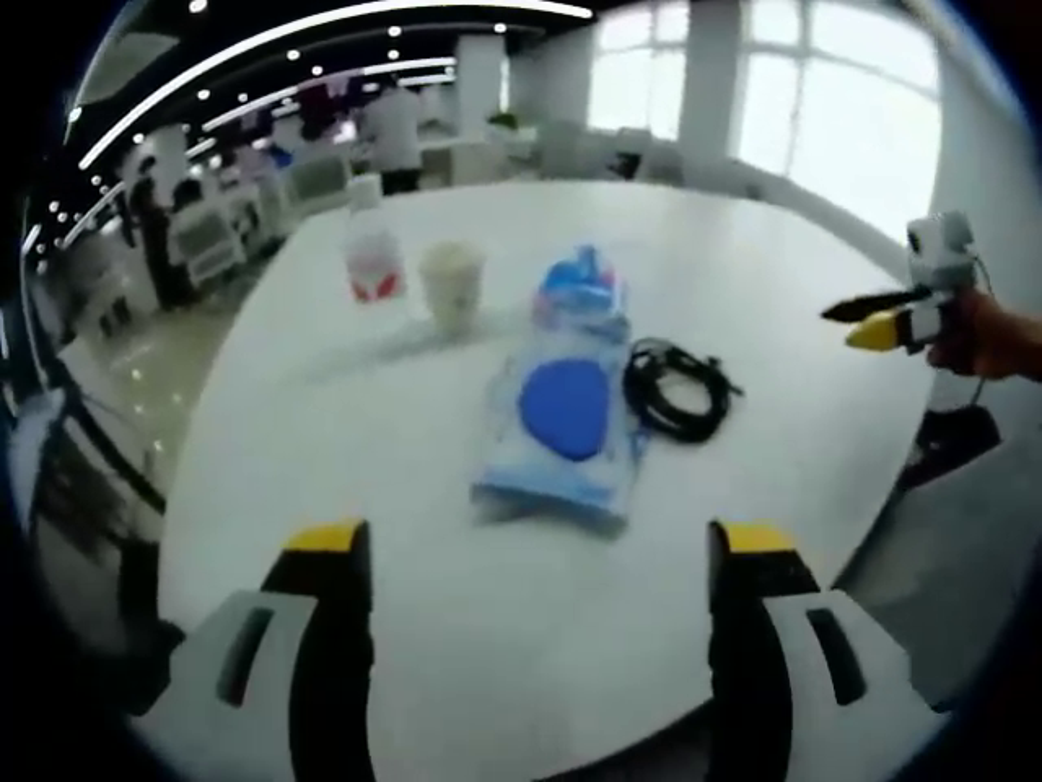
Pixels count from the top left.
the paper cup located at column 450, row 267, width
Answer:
About 59 millimetres, judging by the image.
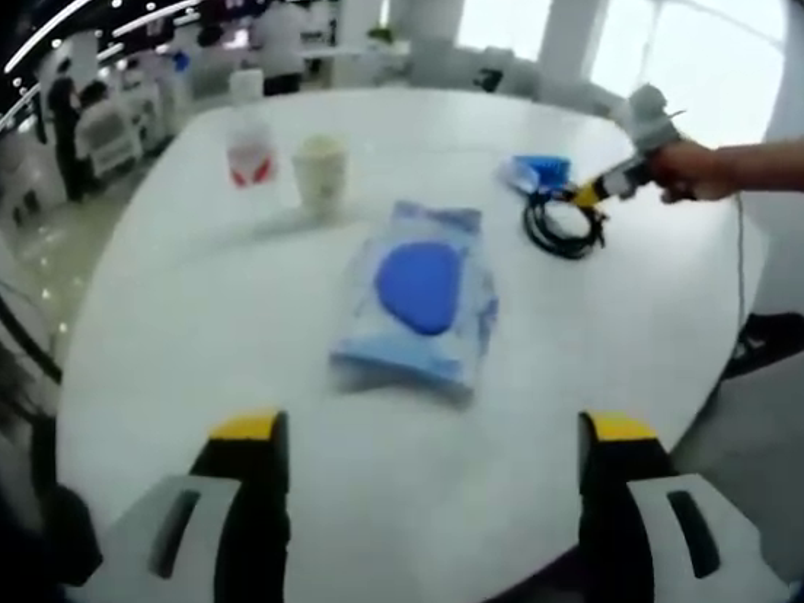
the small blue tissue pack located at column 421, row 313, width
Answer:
About 133 millimetres, judging by the image.
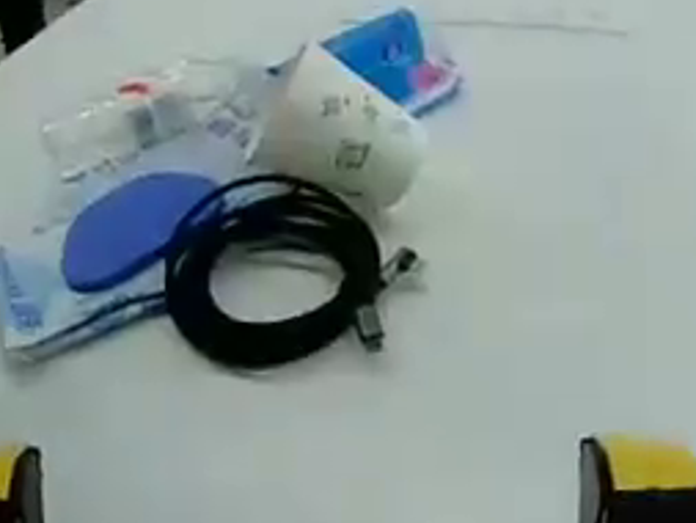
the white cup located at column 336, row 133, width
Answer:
About 55 millimetres, judging by the image.
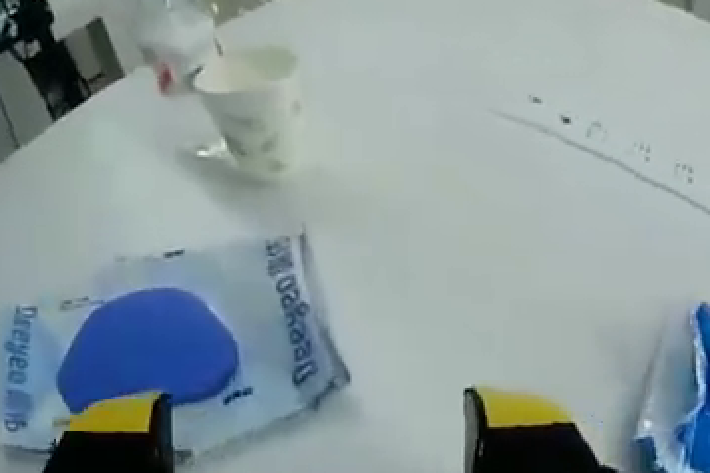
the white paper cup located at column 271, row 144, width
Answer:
About 58 millimetres, judging by the image.
